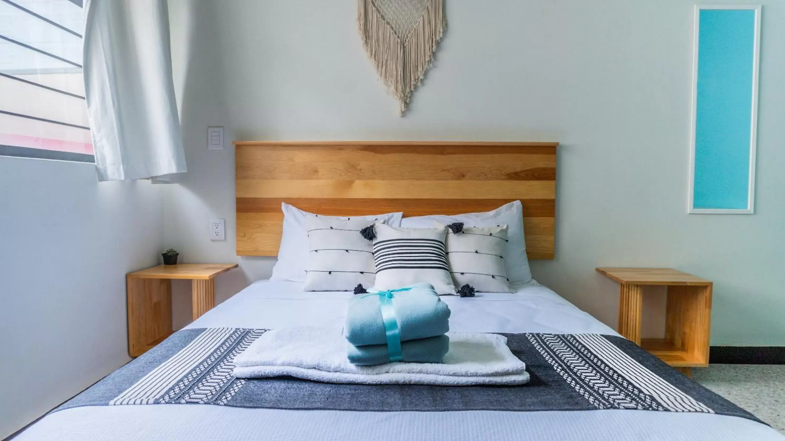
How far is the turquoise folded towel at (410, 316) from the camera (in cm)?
105.7
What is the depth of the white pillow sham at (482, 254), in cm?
207.6
